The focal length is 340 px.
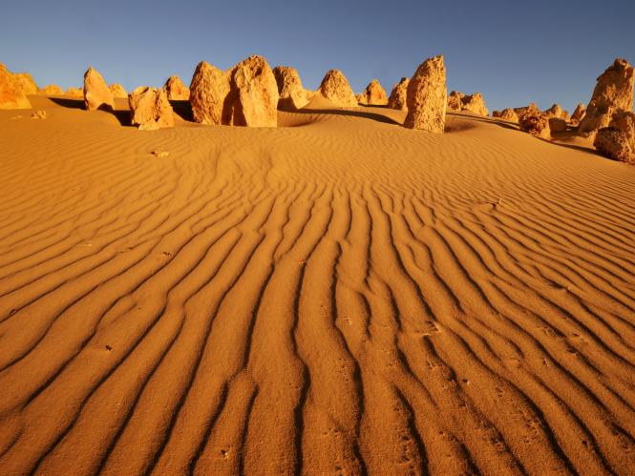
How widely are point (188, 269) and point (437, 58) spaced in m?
11.0

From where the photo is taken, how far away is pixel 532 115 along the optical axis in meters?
13.1

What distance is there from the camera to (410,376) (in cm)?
166

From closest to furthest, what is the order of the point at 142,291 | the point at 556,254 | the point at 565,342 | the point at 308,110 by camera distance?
the point at 565,342 → the point at 142,291 → the point at 556,254 → the point at 308,110

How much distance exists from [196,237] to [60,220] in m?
1.56

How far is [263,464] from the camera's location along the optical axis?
1.26 meters

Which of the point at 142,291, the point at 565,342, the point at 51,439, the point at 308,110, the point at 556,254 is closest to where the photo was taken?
the point at 51,439

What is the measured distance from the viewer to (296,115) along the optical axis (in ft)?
41.8

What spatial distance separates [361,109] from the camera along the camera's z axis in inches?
607

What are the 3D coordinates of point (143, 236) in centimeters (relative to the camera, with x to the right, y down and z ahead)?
(-161, -2, 320)

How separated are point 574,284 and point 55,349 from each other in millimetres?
3390

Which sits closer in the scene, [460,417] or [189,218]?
[460,417]

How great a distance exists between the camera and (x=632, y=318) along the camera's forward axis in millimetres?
2198

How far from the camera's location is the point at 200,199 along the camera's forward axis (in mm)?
4211

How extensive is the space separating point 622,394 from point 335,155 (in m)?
6.03

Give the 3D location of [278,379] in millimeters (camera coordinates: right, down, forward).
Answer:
(-184, 666, 1619)

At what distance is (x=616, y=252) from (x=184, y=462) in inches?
155

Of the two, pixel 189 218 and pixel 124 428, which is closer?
pixel 124 428

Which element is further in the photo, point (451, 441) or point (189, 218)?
point (189, 218)

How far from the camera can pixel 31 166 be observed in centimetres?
504

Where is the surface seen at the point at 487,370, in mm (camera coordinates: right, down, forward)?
(854, 666, 1707)

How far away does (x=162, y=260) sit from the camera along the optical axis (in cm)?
272

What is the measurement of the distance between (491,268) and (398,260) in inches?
29.3
